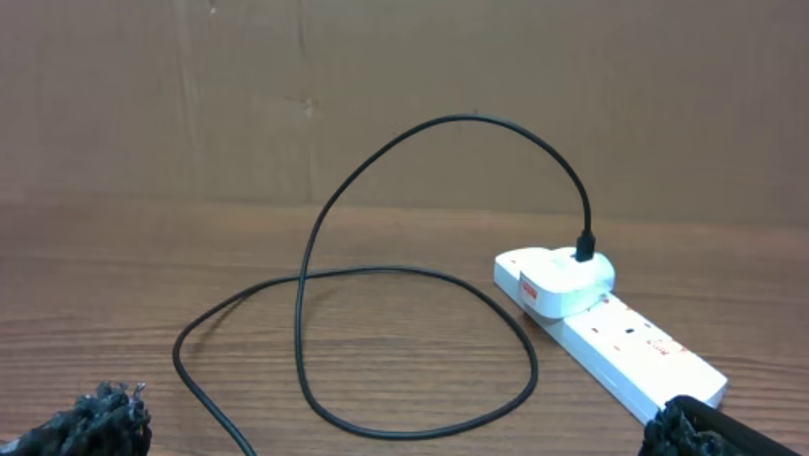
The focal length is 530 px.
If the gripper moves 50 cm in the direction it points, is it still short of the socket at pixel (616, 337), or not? no
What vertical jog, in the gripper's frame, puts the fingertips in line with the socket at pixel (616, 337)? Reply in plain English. It's 15.0 cm down.
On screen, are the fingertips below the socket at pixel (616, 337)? Yes.
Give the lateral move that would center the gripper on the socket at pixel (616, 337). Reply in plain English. Probably 14.4 cm right.
